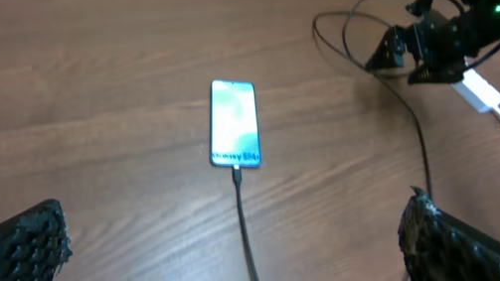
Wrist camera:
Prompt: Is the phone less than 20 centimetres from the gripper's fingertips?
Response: Nope.

